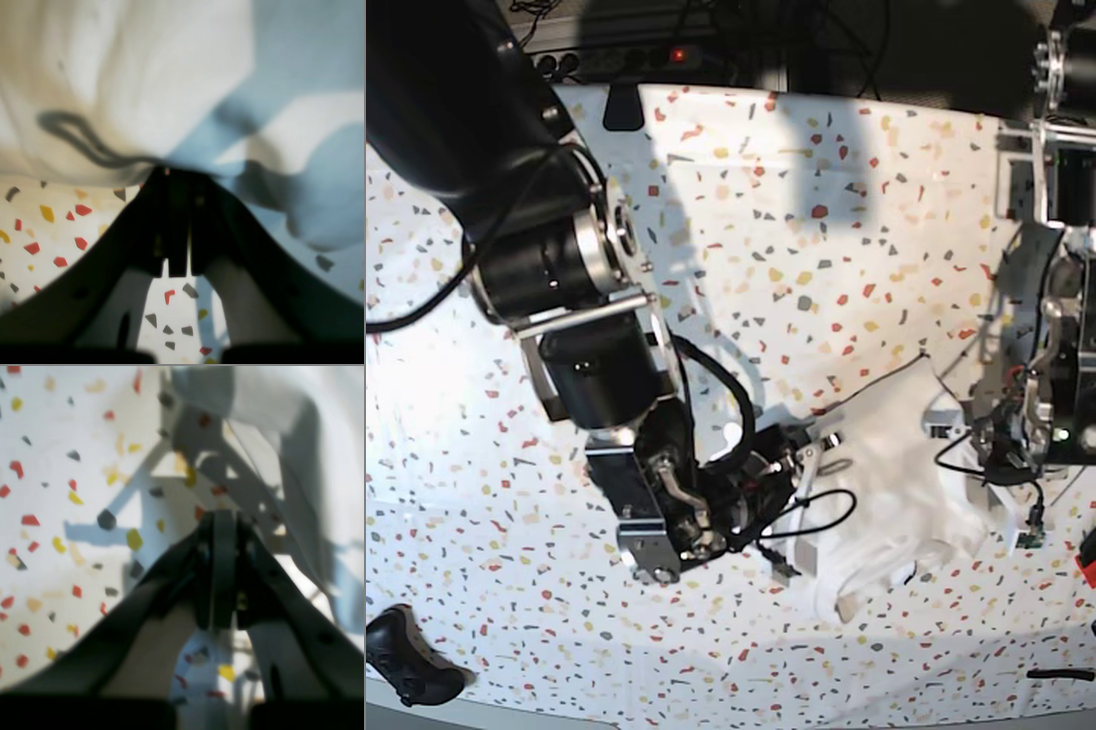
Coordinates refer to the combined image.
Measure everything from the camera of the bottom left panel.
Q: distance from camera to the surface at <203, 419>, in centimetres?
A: ~16.5 centimetres
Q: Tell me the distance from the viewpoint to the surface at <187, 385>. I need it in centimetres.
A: ~16.4 centimetres
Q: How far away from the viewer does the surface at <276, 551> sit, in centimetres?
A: ~16.2 centimetres
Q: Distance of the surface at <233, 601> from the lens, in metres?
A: ~0.098 metres
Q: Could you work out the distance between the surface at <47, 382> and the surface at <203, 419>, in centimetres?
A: ~10.6 centimetres
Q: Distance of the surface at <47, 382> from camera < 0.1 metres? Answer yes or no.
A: no
